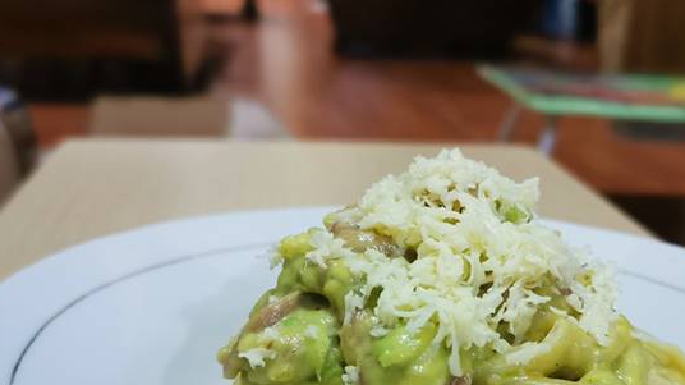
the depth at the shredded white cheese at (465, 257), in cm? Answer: 31.9 centimeters
